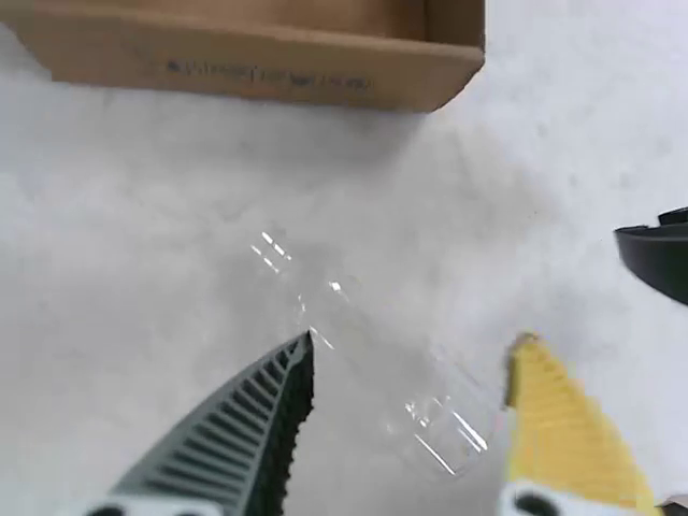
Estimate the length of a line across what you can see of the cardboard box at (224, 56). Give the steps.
True size ~ 15.6 cm
Opposite edges: (34, 56), (484, 56)
Size in pixels = 484 - 34 = 450 px
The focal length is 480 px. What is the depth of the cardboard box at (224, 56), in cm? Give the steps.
Depth = focal length * true size / size in pixels = 480 * 15.6 / 450 = 16.6 cm
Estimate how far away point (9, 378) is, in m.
0.18
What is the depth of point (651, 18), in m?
0.24
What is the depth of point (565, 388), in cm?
10.2
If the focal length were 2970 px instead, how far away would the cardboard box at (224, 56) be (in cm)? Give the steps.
Depth = focal length * true size / size in pixels = 2970 * 15.6 / 450 = 103.0 cm
